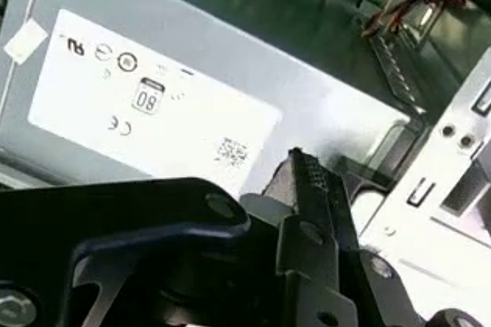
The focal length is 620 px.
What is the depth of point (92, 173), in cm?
22.3
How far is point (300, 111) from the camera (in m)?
0.21
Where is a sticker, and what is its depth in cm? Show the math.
Position in the image: (116, 97)
Endpoints: (43, 64), (254, 161)
Apparent size = √((254 - 43)² + (161 - 64)²) = 232 px
Actual size ≈ 7.7 cm
Depth = focal length · actual size / apparent size = 620 · 7.7 / 232 = 20.6 cm
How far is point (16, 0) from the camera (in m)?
0.19
